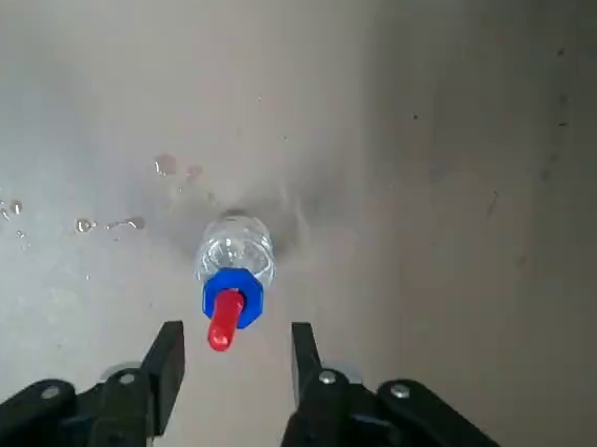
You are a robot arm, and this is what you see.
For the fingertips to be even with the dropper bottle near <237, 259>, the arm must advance 10.0 centimeters.
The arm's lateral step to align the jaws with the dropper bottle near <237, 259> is 0.7 centimeters left.
